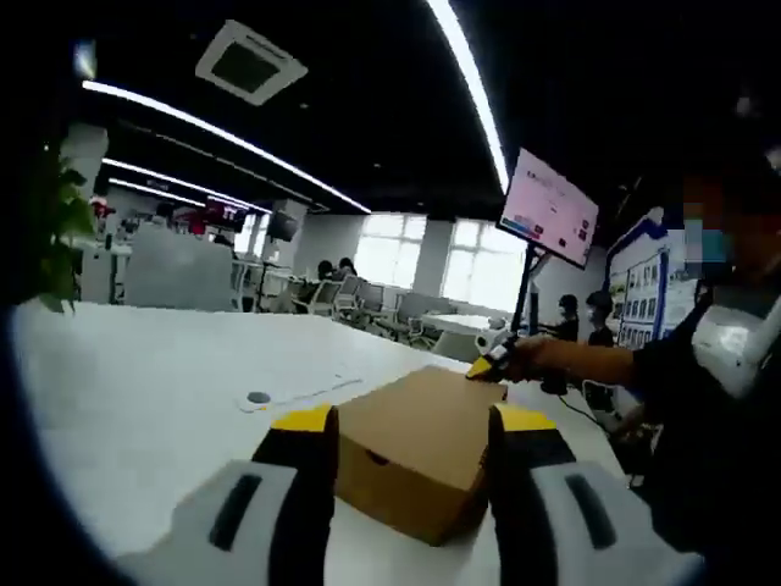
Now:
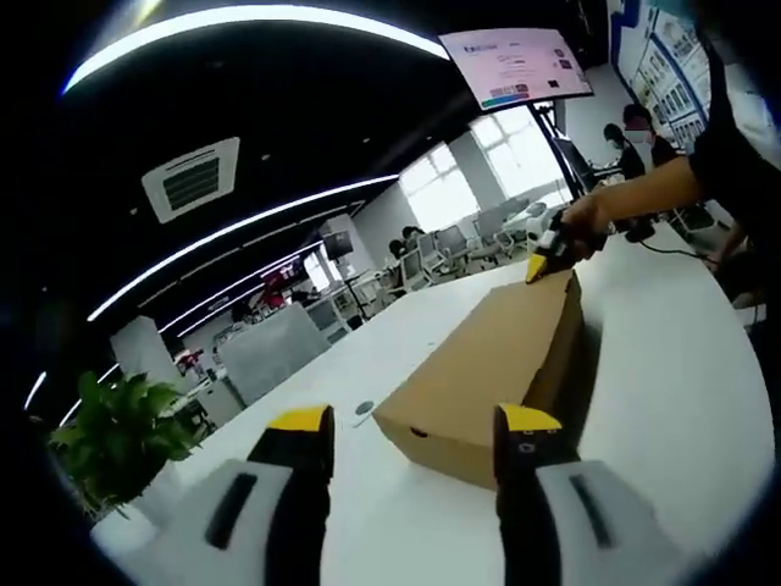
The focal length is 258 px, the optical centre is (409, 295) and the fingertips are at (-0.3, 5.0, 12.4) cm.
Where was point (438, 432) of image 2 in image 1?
[408, 465]
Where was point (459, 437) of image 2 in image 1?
[432, 475]
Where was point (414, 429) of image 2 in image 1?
[372, 453]
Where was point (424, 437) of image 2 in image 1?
[380, 464]
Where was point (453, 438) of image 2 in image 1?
[425, 475]
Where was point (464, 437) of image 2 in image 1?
[432, 477]
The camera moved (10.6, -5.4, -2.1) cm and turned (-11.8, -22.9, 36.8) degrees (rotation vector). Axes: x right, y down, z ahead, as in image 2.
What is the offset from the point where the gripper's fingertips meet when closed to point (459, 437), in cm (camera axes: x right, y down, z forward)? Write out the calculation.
Match in image 1: (432, 475)
Lens distortion: too large to triangulate
Depth ≈ 16.3 cm
Right of the camera ≈ 3.6 cm
Down from the camera ≈ 10.2 cm
Offset = (right, down, depth) − fingertips = (3.6, 10.2, 16.3) − (-0.3, 5.0, 12.4) = (3.9, 5.2, 3.9) cm
Would closing now pinch that exact spot? no
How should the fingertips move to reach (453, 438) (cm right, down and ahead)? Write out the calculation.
Match in image 1: (425, 475)
Lens distortion: too large to triangulate
Depth ≈ 16.6 cm
Right of the camera ≈ 3.2 cm
Down from the camera ≈ 10.5 cm
Offset = (right, down, depth) − fingertips = (3.2, 10.5, 16.6) − (-0.3, 5.0, 12.4) = (3.5, 5.5, 4.2) cm
Would closing now pinch that exact spot? no
